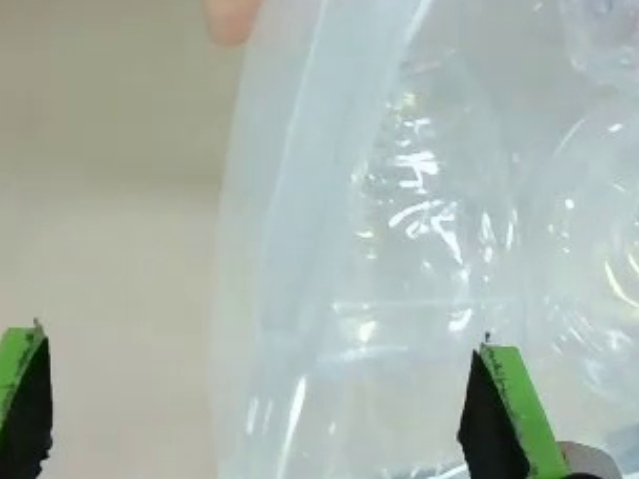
Question: farther from camera: pixel column 177, row 375 or pixel column 70, row 183?
Answer: pixel column 177, row 375

Question: farther from camera: pixel column 11, row 57 or pixel column 26, row 223?
Answer: pixel column 26, row 223

Question: Checking: how far is pixel column 232, row 87 from pixel column 95, row 112? In cm, please. Leave out the unit.
Answer: 6.9

Question: Pixel column 232, row 87 — depth? In cm, please. Leave out the unit.
Answer: 37.0

Question: Distance of pixel column 95, row 112 from the lens? In cm, please. Leave out the unit.
Answer: 35.2

Question: camera to pixel column 156, row 89 distance pls
In cm, please. Leave out the unit.
Answer: 35.7

